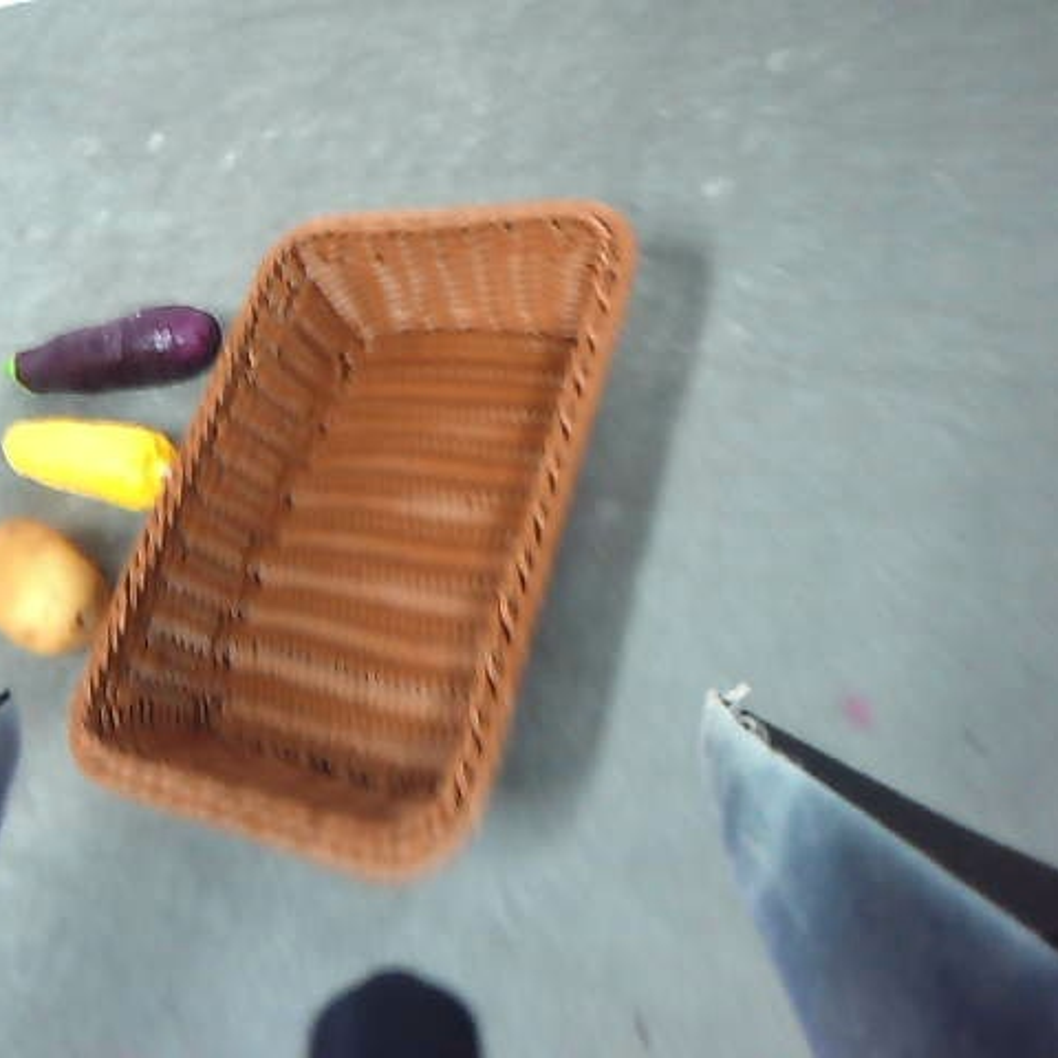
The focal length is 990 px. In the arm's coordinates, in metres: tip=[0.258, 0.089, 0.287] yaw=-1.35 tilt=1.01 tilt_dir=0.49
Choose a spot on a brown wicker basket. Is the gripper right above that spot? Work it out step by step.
Brown wicker basket: at (362, 527)
Where the gripper would land: (695, 1032)
Error right in the picture ~ -0.117 m
Error up in the picture ~ 0.218 m
Picture right, in the arm's axes = (cos(yaw), sin(yaw)) = (cos(-1.35), sin(-1.35)) = (0.219, -0.976)
Picture up, in the arm's axes = (-sin(yaw), cos(yaw)) = (0.976, 0.219)
Move = error right * picture right + error up * picture up = -0.117 * (0.219, -0.976) + 0.218 * (0.976, 0.219) = (0.187, 0.162) m
Goal = tip + move = (0.258, 0.089) + (0.187, 0.162) = (0.445, 0.251) m
Distance to move = sqrt(0.187**2 + 0.162**2) = 0.247 m
Lined up (within 0.02 m)? 0.247 >= 0.02, so no
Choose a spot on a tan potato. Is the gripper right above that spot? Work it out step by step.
Tan potato: at (31, 583)
Where the gripper would land: (695, 1032)
Error right in the picture ~ -0.277 m
Error up in the picture ~ 0.201 m
Picture right, in the arm's axes = (cos(yaw), sin(yaw)) = (cos(-1.35), sin(-1.35)) = (0.219, -0.976)
Picture up, in the arm's axes = (-sin(yaw), cos(yaw)) = (0.976, 0.219)
Move = error right * picture right + error up * picture up = -0.277 * (0.219, -0.976) + 0.201 * (0.976, 0.219) = (0.136, 0.314) m
Goal = tip + move = (0.258, 0.089) + (0.136, 0.314) = (0.394, 0.403) m
Distance to move = sqrt(0.136**2 + 0.314**2) = 0.342 m
Lined up (within 0.02 m)? 0.342 >= 0.02, so no
